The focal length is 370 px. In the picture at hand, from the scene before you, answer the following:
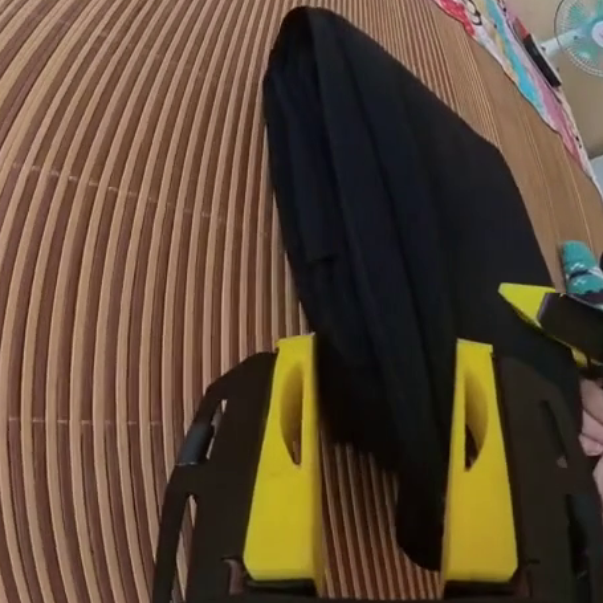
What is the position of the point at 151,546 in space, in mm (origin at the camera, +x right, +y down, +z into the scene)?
(-71, 102, 137)

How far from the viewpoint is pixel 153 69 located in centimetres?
20.1

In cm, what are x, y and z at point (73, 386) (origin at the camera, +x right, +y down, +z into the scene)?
(-9.8, 3.2, 14.4)

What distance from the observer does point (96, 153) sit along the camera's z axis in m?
0.174

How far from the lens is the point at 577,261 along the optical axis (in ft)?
1.950

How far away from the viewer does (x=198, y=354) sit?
18.0cm

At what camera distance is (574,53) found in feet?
3.639

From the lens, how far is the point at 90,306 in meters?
0.159

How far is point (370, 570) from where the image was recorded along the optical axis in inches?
7.12

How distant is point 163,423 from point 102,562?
0.222 ft

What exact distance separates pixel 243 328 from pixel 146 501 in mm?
96

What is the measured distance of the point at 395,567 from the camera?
0.622 ft

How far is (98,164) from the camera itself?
0.174 metres

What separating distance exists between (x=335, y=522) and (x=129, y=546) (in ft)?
0.353

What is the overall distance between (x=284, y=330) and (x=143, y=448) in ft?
0.310

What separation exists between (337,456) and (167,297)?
0.396 feet

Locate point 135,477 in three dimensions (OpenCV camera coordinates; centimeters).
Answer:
(-7.6, 7.2, 14.6)
